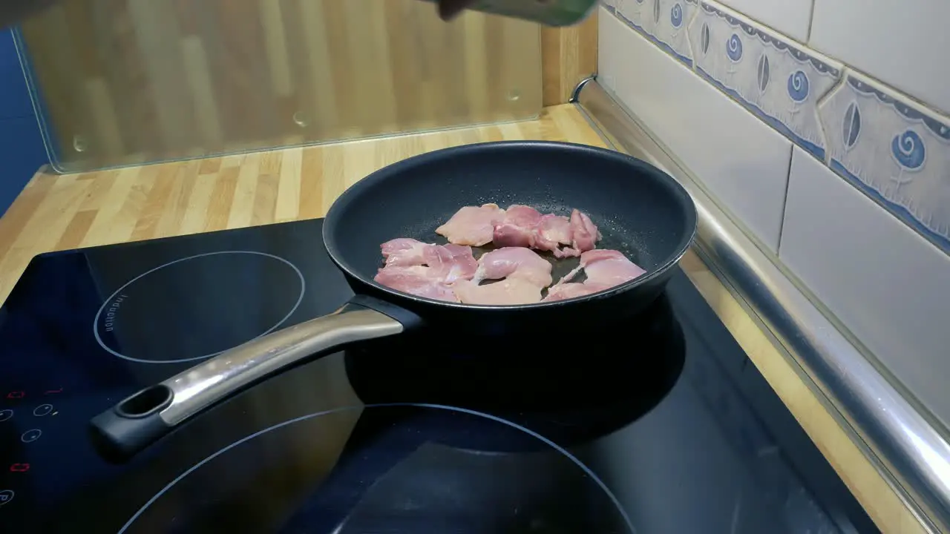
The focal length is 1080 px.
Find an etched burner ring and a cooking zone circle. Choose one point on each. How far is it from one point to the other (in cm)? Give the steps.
Etched burner ring: pixel (195, 311), depth ≈ 77.2 cm
Cooking zone circle: pixel (387, 479), depth ≈ 61.7 cm
Gap across the image ≈ 17.5 cm
Depth gap = 77.2 − 61.7 = 15.5 cm
Straight-line distance = √(gap across the image² + depth gap²) = √(17.5² + 15.5²) = 23.4 cm
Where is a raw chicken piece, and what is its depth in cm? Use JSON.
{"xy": [424, 267], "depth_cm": 76.1}
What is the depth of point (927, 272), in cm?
61.2
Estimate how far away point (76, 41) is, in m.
0.97
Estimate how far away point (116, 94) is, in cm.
99.4
